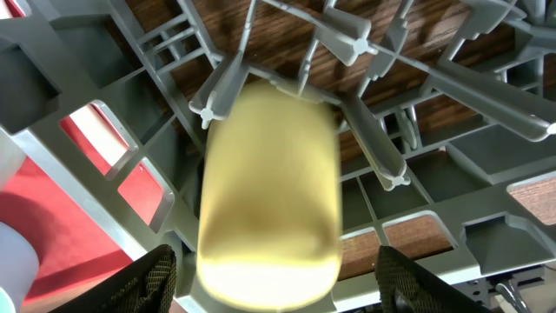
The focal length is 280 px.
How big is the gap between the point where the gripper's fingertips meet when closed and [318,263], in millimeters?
24

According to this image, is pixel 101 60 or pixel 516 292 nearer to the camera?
pixel 101 60

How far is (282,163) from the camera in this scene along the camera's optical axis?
126mm

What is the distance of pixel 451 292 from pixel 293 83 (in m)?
0.125

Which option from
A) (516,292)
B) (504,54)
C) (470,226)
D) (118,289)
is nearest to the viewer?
(118,289)

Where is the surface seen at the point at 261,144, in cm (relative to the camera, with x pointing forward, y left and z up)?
(13.1, 0.6, 0.5)

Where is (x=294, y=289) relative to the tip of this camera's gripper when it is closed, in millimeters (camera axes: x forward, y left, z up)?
(21, -8, -20)

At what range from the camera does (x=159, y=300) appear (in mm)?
83

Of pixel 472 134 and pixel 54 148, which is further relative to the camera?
pixel 472 134

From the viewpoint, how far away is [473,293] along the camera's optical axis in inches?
9.45

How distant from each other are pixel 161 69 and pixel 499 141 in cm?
20.2

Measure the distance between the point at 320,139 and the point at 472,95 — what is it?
0.072 meters

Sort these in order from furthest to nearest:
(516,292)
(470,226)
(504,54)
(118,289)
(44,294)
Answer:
1. (44,294)
2. (516,292)
3. (504,54)
4. (470,226)
5. (118,289)

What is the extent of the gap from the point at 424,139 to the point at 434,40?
62mm

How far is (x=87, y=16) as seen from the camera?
0.131 m

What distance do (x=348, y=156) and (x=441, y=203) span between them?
0.069 m

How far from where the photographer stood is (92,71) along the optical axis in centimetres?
13.6

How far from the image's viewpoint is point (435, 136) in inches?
7.41

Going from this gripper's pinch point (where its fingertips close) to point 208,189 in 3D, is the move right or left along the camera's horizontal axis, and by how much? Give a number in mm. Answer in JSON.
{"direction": "left", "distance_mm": 30}

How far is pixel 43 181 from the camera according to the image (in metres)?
0.223

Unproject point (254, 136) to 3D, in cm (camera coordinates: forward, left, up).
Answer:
(13.4, 1.0, 0.9)

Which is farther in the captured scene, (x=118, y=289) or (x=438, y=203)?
(x=438, y=203)

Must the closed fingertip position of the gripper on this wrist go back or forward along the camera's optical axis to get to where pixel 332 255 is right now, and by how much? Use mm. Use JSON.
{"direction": "forward", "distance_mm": 18}

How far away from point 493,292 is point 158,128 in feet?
0.979

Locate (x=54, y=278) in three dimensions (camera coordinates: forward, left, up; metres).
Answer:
(0.274, 0.217, -0.120)

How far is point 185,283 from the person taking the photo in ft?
0.456

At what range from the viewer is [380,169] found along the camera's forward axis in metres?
0.108
